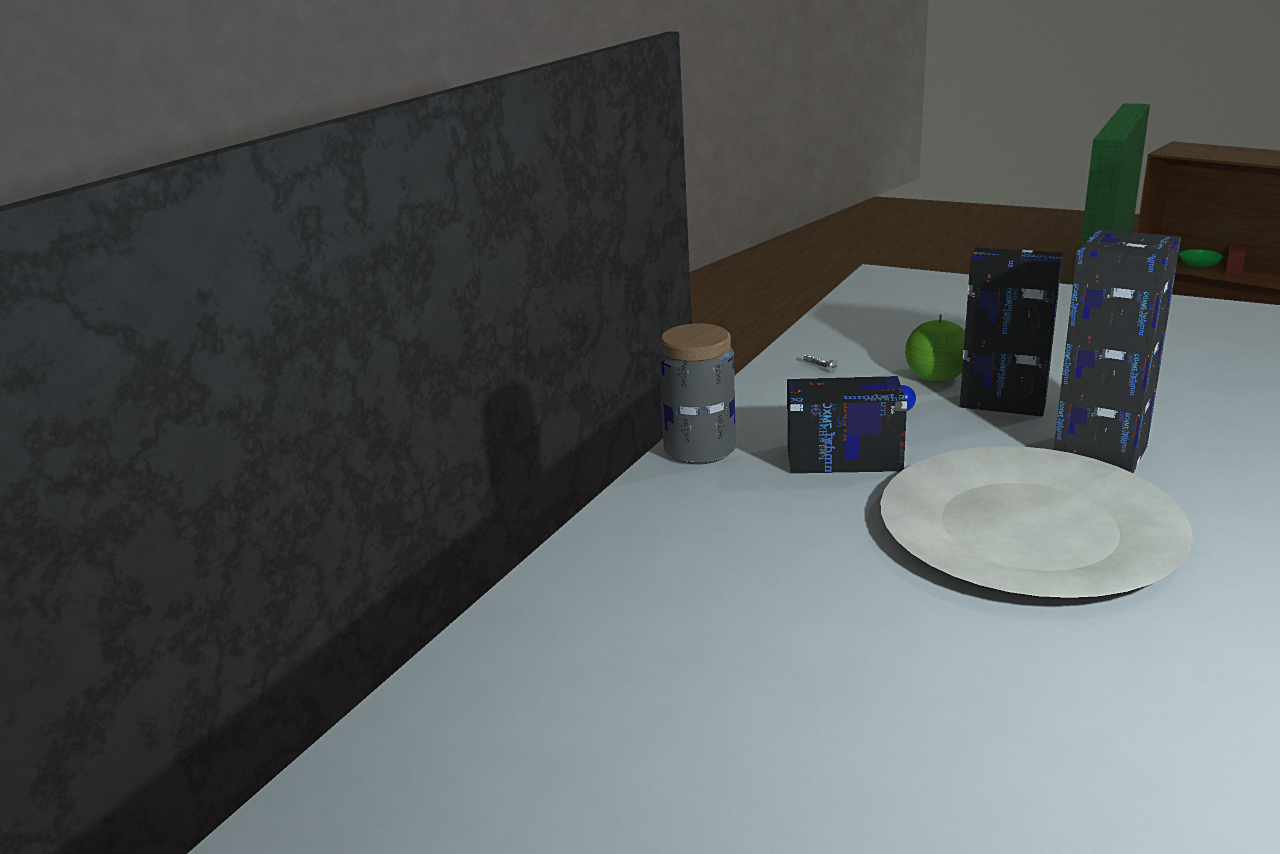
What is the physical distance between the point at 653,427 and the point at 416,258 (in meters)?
0.69

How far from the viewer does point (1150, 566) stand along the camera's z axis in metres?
0.89

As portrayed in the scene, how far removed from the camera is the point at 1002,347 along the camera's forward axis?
3.811 ft

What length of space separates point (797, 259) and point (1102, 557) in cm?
395.7

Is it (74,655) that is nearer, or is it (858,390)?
(74,655)

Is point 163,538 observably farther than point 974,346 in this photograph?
No

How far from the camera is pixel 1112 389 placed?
3.346 ft

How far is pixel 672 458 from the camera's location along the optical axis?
1.14 meters

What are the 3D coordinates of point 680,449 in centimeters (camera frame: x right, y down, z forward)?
(4.2, 2.3, 112.0)

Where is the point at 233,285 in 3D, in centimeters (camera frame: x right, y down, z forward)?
(-39.2, -13.6, 103.5)

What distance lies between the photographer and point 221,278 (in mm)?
1022

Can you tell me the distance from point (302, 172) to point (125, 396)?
29.0cm

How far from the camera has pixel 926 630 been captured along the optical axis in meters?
0.85

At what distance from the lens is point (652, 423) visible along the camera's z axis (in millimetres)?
1850

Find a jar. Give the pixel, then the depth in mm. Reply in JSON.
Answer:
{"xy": [697, 393], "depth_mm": 1085}

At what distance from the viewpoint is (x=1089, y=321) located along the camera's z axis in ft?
3.30

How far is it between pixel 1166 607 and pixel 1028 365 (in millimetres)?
366

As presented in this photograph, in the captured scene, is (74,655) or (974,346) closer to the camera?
(74,655)
